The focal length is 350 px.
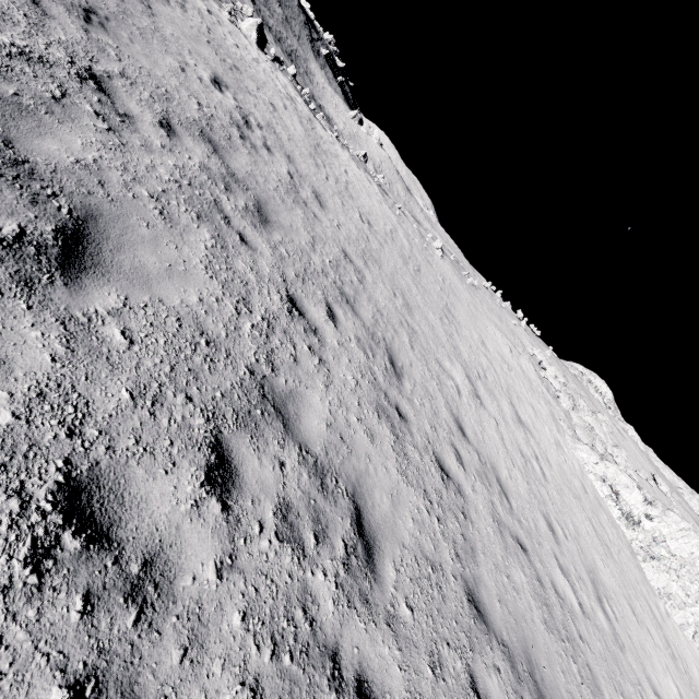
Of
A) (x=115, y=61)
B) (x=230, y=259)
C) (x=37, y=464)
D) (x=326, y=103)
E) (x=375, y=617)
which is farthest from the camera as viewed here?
(x=326, y=103)

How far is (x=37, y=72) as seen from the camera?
160 inches

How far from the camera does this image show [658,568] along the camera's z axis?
12781 millimetres

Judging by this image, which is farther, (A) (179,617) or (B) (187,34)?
(B) (187,34)

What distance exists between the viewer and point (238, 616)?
8.36 ft

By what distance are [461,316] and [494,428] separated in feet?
21.0

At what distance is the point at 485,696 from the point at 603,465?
46.3 feet

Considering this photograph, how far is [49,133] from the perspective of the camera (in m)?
3.67

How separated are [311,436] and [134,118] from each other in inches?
209

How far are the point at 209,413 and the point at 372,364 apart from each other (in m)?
4.04

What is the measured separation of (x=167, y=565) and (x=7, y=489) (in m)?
1.05

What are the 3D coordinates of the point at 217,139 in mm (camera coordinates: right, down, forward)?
(-2726, -4354, 7238)

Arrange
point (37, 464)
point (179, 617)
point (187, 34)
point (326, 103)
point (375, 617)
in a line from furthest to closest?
1. point (326, 103)
2. point (187, 34)
3. point (375, 617)
4. point (179, 617)
5. point (37, 464)

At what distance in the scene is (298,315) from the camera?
574cm

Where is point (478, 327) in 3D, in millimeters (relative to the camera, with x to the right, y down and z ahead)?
(6174, -1068, 16672)

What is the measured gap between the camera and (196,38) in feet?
34.0

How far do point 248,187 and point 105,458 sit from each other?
6.16m

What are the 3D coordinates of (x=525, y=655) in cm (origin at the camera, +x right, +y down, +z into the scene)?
(269, 467, 533)

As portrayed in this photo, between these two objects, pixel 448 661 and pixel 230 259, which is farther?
pixel 230 259

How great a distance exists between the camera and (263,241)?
6234 mm

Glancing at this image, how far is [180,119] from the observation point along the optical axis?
6387mm

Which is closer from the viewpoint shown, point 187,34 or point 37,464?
point 37,464

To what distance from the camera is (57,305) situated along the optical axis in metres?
2.74
